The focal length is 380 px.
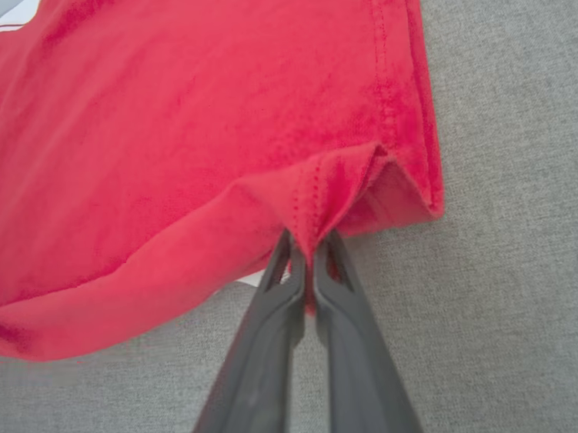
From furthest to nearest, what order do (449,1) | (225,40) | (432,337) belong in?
1. (225,40)
2. (449,1)
3. (432,337)

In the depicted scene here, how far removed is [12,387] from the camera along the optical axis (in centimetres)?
22.6

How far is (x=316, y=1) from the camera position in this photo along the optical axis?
0.194 m

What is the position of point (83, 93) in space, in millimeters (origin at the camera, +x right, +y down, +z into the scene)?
(-131, -79, 246)

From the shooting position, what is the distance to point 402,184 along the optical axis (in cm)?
12.9

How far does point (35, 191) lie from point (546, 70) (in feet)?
0.924

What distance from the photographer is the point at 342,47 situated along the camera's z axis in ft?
0.589

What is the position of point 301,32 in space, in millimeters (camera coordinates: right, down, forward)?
(6, -96, 192)

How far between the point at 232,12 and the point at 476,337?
0.688 feet

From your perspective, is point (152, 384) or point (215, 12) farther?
point (215, 12)

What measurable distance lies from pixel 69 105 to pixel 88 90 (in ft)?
0.054

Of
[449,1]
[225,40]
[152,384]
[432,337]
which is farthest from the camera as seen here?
[225,40]

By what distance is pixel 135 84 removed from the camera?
230 millimetres

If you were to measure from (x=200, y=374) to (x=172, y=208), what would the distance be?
80 millimetres

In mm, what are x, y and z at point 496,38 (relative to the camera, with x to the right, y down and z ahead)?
(91, -78, 153)

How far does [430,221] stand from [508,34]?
0.298 ft

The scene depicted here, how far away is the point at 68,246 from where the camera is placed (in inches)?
8.69

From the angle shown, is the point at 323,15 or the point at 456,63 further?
the point at 323,15

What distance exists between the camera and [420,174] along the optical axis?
151 mm

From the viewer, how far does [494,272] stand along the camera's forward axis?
0.138 meters

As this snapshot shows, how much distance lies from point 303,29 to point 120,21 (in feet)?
0.461

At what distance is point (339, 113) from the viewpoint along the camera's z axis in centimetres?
17.1

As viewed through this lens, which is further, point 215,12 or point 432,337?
point 215,12
